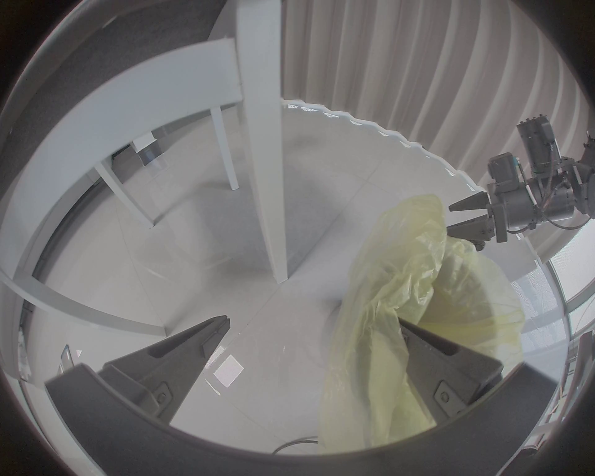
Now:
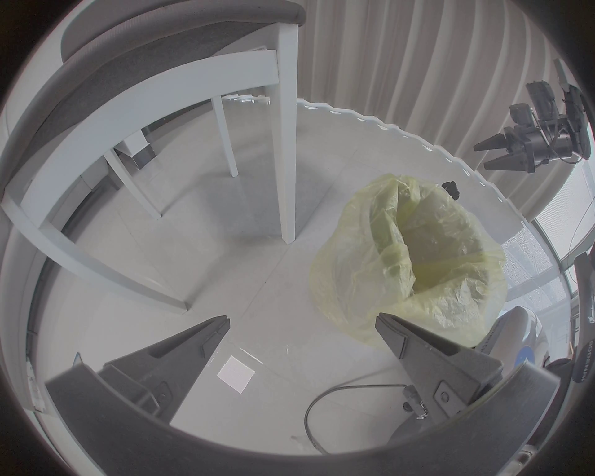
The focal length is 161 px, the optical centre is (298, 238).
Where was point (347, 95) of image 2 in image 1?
[371, 106]
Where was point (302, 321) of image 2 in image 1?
[281, 373]
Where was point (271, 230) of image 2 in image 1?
[263, 263]
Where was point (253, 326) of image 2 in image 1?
[230, 368]
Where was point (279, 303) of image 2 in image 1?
[260, 349]
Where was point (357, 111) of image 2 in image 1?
[379, 124]
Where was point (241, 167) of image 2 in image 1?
[244, 178]
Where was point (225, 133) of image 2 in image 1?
[224, 142]
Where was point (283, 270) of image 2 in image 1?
[269, 313]
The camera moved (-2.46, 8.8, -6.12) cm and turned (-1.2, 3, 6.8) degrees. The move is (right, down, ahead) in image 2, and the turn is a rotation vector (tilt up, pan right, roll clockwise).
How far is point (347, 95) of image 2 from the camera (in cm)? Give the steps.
Same point in image 1: (371, 106)
Lens distortion: too large to triangulate
Estimated depth ~ 96.8 cm
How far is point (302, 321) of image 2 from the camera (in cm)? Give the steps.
Same point in image 1: (281, 373)
Lens distortion: too large to triangulate
Estimated depth ~ 33.6 cm
